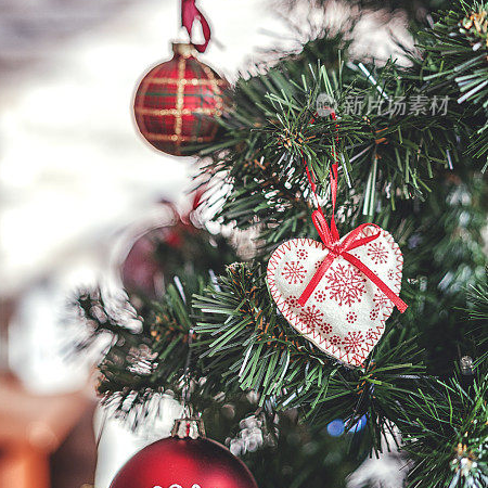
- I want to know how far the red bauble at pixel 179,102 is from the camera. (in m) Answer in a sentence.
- Along the camera's viewing axis, the red bauble at pixel 179,102 is 0.696 metres out.
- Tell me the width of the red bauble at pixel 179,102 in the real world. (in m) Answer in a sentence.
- The red bauble at pixel 179,102 is roughly 0.052 metres across.
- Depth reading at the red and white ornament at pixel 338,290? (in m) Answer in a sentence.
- From the viewpoint of this photo, the red and white ornament at pixel 338,290 is 0.595 metres away.
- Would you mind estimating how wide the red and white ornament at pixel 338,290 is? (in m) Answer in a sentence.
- The red and white ornament at pixel 338,290 has a width of 0.070 metres.
